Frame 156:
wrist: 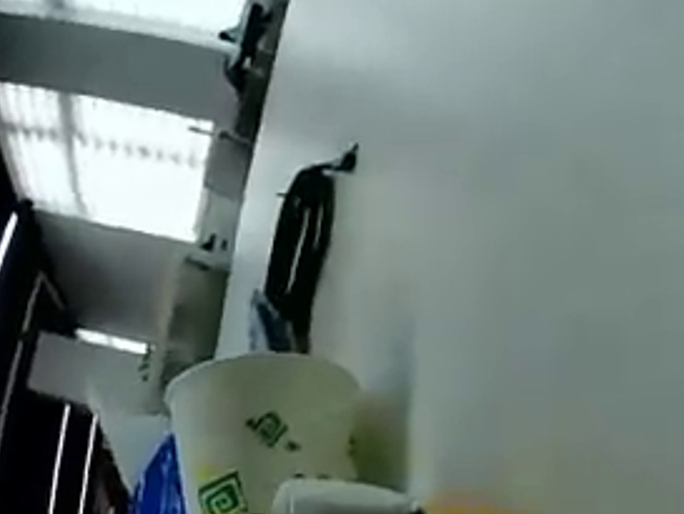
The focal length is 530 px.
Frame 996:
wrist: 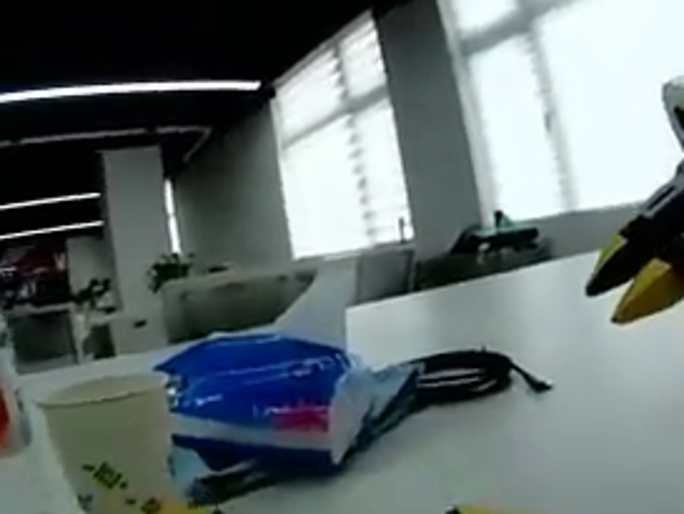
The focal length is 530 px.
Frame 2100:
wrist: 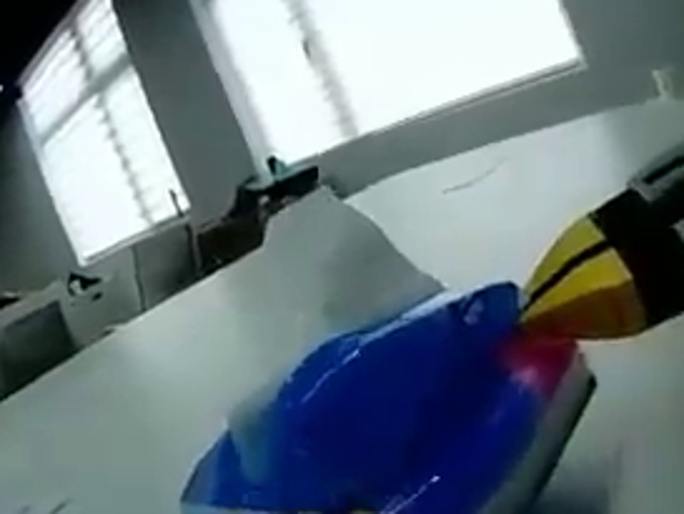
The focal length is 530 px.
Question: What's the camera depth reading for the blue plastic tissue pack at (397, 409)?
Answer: About 0.14 m from the camera.

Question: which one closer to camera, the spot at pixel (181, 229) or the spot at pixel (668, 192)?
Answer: That would be the spot at pixel (668, 192).

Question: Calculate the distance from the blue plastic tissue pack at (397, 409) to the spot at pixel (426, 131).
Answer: It comes to 2.30 m.

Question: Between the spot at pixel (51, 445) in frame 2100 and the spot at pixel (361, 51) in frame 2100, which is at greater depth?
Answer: It would be the spot at pixel (361, 51) in frame 2100.

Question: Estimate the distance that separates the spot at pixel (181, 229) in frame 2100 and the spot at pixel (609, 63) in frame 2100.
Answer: Approximately 2.11 m.

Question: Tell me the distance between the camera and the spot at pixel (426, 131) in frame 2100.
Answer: About 2.34 m from the camera.

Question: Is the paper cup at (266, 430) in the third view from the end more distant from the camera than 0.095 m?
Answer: yes

